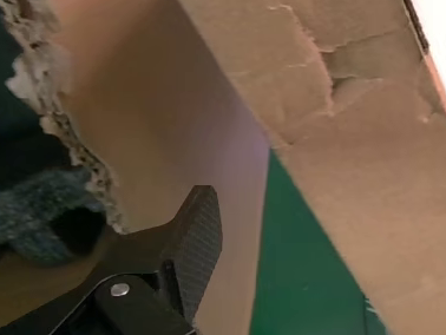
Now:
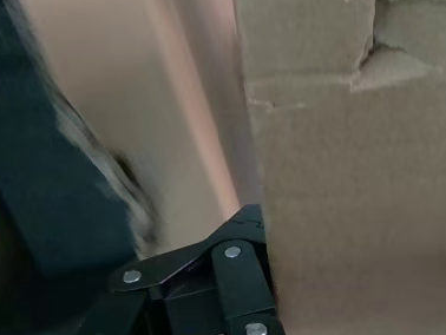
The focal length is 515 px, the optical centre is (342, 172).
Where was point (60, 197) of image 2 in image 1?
out of view
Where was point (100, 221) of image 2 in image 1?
hidden
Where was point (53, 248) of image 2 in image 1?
out of view
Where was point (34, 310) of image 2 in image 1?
out of view
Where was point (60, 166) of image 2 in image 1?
out of view
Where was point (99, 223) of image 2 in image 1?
hidden
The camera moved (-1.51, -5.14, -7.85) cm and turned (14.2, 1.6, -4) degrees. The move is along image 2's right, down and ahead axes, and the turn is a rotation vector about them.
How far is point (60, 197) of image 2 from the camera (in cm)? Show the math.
Same point in image 1: out of view, so can't triangulate
Estimated depth ≈ 49.3 cm
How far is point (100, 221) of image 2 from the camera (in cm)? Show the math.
Same point in image 1: hidden, so can't triangulate
Estimated depth ≈ 50.3 cm
